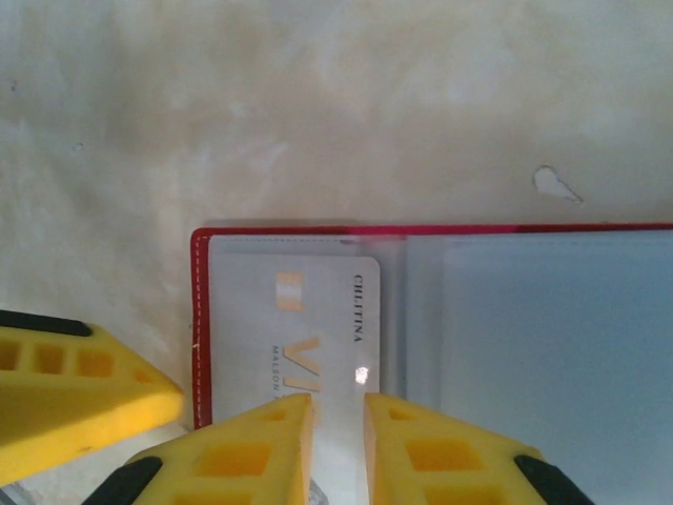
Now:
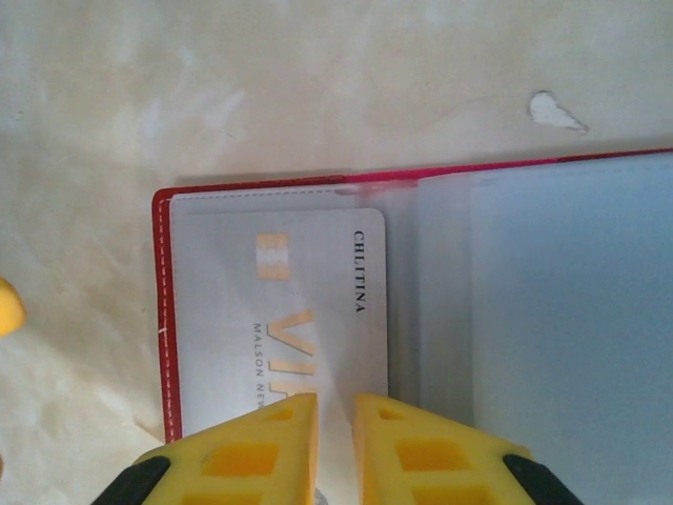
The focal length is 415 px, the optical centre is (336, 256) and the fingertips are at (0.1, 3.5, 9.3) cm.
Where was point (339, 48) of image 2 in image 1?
[374, 114]
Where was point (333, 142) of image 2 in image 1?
[366, 193]
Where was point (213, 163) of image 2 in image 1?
[258, 203]
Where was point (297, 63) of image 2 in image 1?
[337, 123]
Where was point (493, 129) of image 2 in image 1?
[502, 194]
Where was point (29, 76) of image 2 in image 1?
[90, 112]
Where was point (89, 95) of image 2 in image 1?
[146, 134]
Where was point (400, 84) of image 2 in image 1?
[425, 149]
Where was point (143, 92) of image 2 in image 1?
[196, 135]
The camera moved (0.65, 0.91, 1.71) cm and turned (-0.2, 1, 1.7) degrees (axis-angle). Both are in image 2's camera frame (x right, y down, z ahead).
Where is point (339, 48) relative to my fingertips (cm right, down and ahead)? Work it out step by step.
Same point in image 1: (374, 114)
Lens distortion: small
Corrected for the turn = (374, 114) rotated by (0.2, -1, -1.7) degrees = (363, 112)
Parallax in y = 112 - 48 = 64 px
Pixels from centre = 112 - 256 = -144 px
Depth = (focal length * move down - pixels from centre * move ahead) / parallax = (415 * 0.91 - (-144) * 1.71) / 64 = (377.65 - (-246.24)) / 64 = 623.89 / 64 = 9.7 cm
Right of the camera = (x - centre x) * depth / focal length = (339 - 336) * 9.7 / 415 = 0.1 cm
Down from the camera = (y - centre y) * depth / focal length = (48 - 256) * 9.7 / 415 = -4.9 cm
Offset = (right, down, depth) - fingertips = (0.1, -4.9, 9.7) - (0.1, 3.5, 9.3) = (0.0, -8.4, 0.4) cm
Is that point where the fingertips would close? no
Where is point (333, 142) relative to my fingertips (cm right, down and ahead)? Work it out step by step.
Same point in image 1: (366, 193)
Lens distortion: small
Corrected for the turn = (366, 193) rotated by (0.2, -1, -1.7) degrees = (357, 191)
Parallax in y = 191 - 142 = 49 px
Pixels from centre = 191 - 256 = -65 px
Depth = (focal length * move down - pixels from centre * move ahead) / parallax = (415 * 0.91 - (-65) * 1.71) / 49 = (377.65 - (-111.15)) / 49 = 488.8 / 49 = 10.0 cm
Right of the camera = (x - centre x) * depth / focal length = (333 - 336) * 10.0 / 415 = -0.1 cm
Down from the camera = (y - centre y) * depth / focal length = (142 - 256) * 10.0 / 415 = -2.7 cm
Offset = (right, down, depth) - fingertips = (-0.1, -2.7, 10.0) - (0.1, 3.5, 9.3) = (-0.2, -6.2, 0.7) cm
Is that point where the fingertips would close? no
